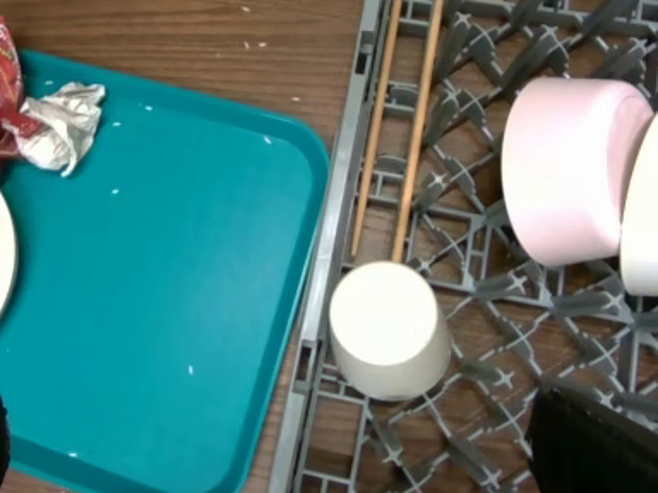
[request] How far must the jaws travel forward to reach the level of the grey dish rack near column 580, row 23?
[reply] 36.7cm
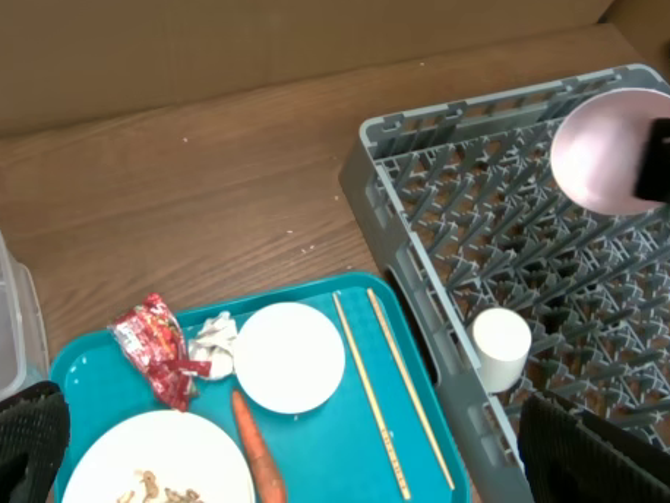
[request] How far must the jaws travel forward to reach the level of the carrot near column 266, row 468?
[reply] 26.2cm
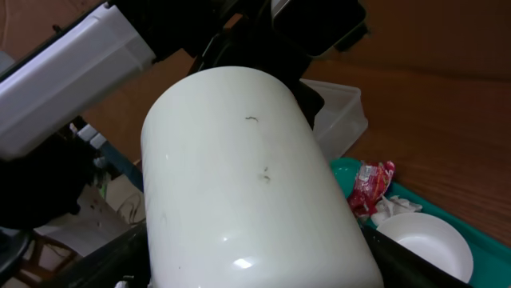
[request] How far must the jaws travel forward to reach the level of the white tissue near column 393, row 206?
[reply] 26.5cm
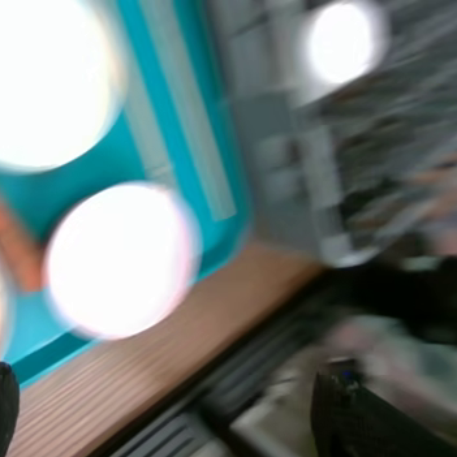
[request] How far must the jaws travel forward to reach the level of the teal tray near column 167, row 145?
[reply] 29.4cm
